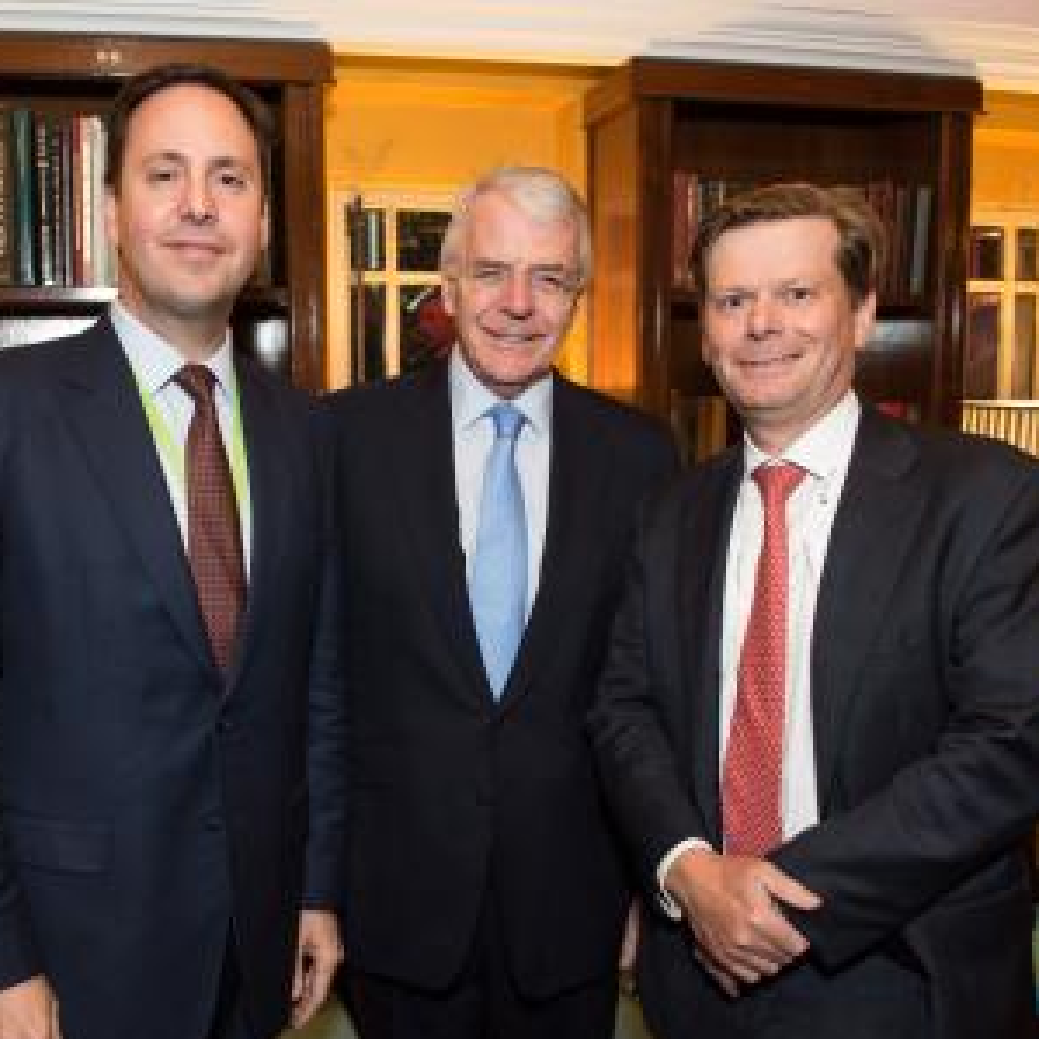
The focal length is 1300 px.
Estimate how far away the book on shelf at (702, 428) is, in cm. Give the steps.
Opposite edges: (701, 395), (701, 461)
Actual size ~ 15.3 cm
Size in pixels = 461 - 395 = 66 px
Distance = focal length * actual size / size in pixels = 1300 * 15.3 / 66 = 301.4 cm
